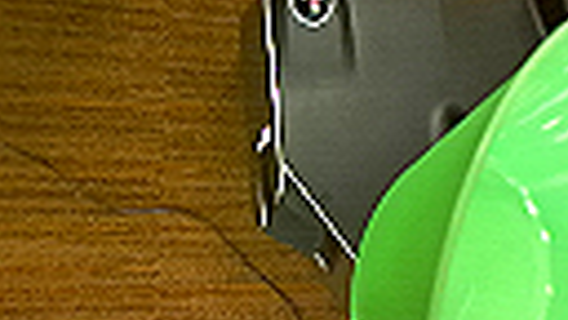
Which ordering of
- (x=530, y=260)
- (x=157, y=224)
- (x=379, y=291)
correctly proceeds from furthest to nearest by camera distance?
(x=157, y=224) → (x=530, y=260) → (x=379, y=291)

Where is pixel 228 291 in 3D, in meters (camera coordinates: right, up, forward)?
(-0.100, -0.237, 0.725)

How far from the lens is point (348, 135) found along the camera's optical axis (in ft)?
1.523

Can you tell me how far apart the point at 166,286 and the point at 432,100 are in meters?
0.538

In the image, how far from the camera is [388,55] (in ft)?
1.627

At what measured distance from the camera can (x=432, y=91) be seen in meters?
0.486

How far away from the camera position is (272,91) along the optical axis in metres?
0.465

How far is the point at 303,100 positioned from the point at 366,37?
0.374 feet

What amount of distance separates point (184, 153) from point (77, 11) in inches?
12.30

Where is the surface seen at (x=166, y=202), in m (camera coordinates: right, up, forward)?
(-0.209, -0.076, 0.724)

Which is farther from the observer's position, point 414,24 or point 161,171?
point 161,171

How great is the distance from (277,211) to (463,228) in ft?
1.065

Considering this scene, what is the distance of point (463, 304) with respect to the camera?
0.164 m

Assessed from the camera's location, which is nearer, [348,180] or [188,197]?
[348,180]

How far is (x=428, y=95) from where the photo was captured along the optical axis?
19.07 inches

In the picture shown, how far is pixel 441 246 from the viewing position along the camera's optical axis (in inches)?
3.86

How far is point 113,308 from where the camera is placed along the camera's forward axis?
0.697m
